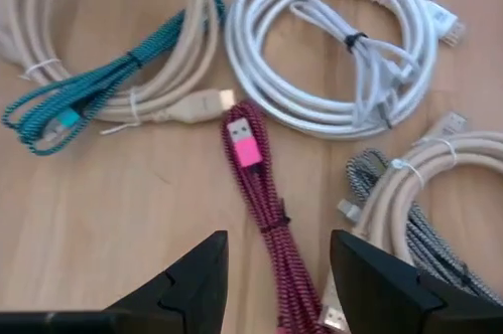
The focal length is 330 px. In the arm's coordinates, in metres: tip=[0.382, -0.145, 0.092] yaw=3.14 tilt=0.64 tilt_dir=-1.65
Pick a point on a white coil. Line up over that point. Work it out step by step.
White coil: at (336, 60)
Where the gripper would land: (255, 259)
Error right in the picture ≈ 0.060 m
Error up in the picture ≈ 0.139 m
Picture right, in the arm's axes = (cos(yaw), sin(yaw)) = (cos(3.14), sin(3.14)) = (-1.000, 0.002)
Picture up, in the arm's axes = (-sin(yaw), cos(yaw)) = (-0.002, -1.000)
Move = error right × picture right + error up × picture up = 0.060 × (-1.000, 0.002) + 0.139 × (-0.002, -1.000) = (-0.060, -0.139) m
Target = tip + move = (0.382, -0.145) + (-0.060, -0.139) = (0.322, -0.284) m
Distance to move = √((-0.060)² + (-0.139)²) = 0.151 m
Lined up before the move (within 0.02 m)? 0.151 ≥ 0.02, so no
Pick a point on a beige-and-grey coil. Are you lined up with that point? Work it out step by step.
Beige-and-grey coil: at (456, 210)
Where the gripper would land: (255, 259)
Error right in the picture ≈ 0.131 m
Error up in the picture ≈ 0.030 m
Picture right, in the arm's axes = (cos(yaw), sin(yaw)) = (cos(3.14), sin(3.14)) = (-1.000, 0.002)
Picture up, in the arm's axes = (-sin(yaw), cos(yaw)) = (-0.002, -1.000)
Move = error right × picture right + error up × picture up = 0.131 × (-1.000, 0.002) + 0.030 × (-0.002, -1.000) = (-0.131, -0.030) m
Target = tip + move = (0.382, -0.145) + (-0.131, -0.030) = (0.251, -0.175) m
Distance to move = √((-0.131)² + (-0.030)²) = 0.134 m
Lined up (within 0.02 m)? 0.134 ≥ 0.02, so no
